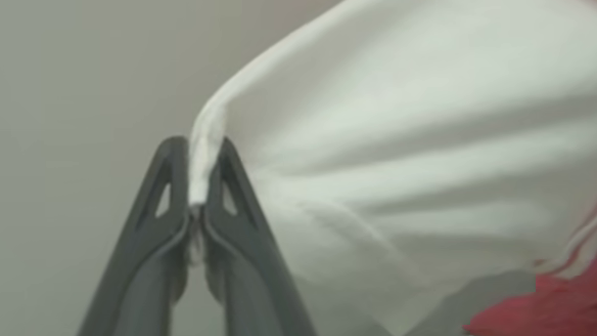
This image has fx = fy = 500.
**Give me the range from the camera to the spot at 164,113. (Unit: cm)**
33.5cm.

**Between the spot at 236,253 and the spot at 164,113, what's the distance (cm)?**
Just about 27.5cm.

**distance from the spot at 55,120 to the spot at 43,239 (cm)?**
Best guess: 10.4cm.

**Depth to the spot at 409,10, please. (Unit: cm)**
About 13.8cm from the camera.

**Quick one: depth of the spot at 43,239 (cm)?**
It's 35.6cm away.

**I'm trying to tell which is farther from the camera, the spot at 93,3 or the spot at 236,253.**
My answer is the spot at 93,3.

